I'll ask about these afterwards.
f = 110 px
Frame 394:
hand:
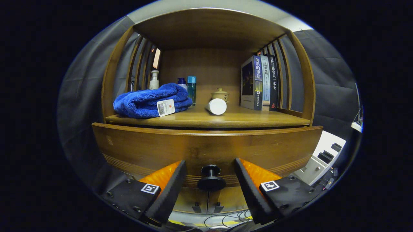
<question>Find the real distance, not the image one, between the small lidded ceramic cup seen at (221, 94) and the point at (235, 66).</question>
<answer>24.8 centimeters</answer>
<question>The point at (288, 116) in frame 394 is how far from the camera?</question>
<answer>24.9 centimeters</answer>
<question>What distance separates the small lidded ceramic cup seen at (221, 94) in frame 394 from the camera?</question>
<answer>43.9 centimeters</answer>
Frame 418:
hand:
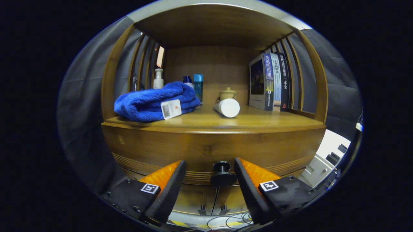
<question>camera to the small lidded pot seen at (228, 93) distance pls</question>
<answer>40.9 centimeters</answer>
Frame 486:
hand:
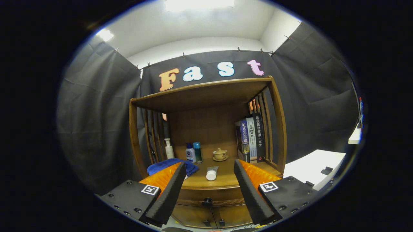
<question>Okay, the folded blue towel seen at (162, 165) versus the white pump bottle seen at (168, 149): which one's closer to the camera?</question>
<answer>the folded blue towel</answer>
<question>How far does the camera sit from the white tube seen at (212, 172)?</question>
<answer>36.2 centimeters</answer>
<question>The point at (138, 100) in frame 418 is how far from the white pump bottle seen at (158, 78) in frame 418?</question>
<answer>32.2 centimeters</answer>
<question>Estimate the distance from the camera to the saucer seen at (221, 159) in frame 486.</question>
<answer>56.5 centimeters</answer>
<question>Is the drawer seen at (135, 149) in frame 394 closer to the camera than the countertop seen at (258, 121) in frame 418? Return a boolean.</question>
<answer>true</answer>
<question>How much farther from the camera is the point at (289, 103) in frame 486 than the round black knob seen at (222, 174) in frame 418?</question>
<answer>96.7 centimeters</answer>
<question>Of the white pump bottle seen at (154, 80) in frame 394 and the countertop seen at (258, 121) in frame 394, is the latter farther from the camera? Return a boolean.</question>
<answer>false</answer>
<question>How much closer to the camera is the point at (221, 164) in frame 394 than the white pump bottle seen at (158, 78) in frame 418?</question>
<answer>23.5 centimeters</answer>
